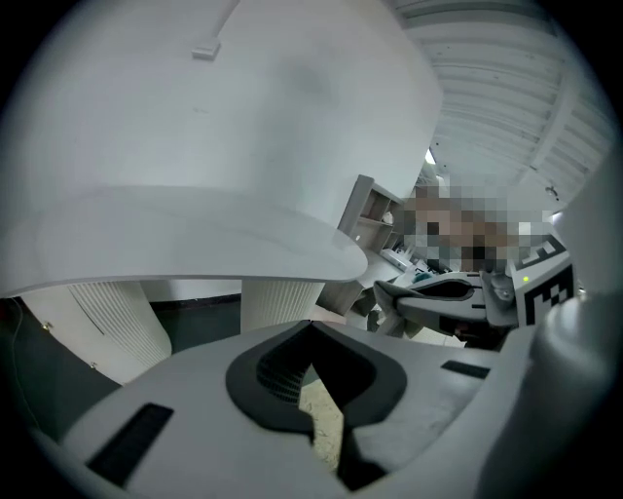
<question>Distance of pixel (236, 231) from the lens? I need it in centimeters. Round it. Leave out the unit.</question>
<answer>32</answer>
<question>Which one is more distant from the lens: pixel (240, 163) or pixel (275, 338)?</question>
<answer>pixel (240, 163)</answer>
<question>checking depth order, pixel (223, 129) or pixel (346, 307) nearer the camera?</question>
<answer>pixel (223, 129)</answer>
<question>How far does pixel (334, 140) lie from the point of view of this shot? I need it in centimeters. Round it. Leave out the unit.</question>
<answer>71</answer>
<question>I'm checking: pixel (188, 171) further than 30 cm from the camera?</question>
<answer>Yes.</answer>
